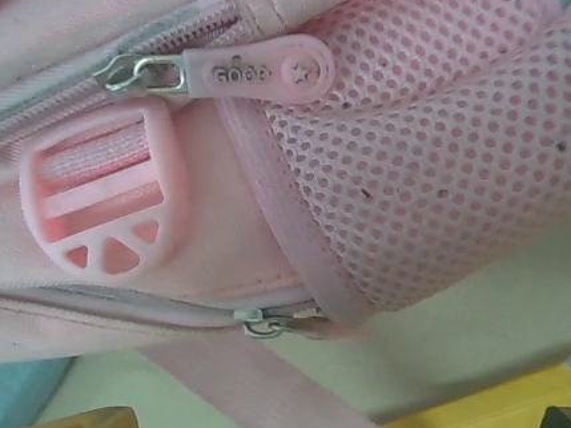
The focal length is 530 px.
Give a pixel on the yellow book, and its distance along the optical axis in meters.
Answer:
[501,426], 0.146 meters

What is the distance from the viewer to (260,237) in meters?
0.11

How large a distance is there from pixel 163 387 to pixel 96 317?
149 mm

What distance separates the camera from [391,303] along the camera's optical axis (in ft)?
0.38

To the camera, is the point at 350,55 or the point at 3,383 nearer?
the point at 350,55

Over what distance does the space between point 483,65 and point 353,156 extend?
32 mm

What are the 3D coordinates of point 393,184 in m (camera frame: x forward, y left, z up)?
(0.104, -0.022, 0.006)

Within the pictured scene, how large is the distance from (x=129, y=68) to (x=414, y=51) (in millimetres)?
56

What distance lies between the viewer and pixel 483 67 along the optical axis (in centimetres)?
10.2

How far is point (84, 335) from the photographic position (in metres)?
0.13

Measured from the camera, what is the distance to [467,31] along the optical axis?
10.2 cm

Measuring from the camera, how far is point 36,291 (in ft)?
0.42

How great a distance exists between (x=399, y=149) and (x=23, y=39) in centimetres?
7.8

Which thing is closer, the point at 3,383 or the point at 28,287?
the point at 28,287

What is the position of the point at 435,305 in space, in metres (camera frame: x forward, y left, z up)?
(0.176, -0.052, -0.032)

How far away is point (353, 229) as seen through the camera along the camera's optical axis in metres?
0.11

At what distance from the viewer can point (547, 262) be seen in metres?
0.15

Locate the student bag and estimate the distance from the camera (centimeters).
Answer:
(447, 7), 10.3 centimeters

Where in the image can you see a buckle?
(100, 201)

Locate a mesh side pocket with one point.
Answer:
(487,153)
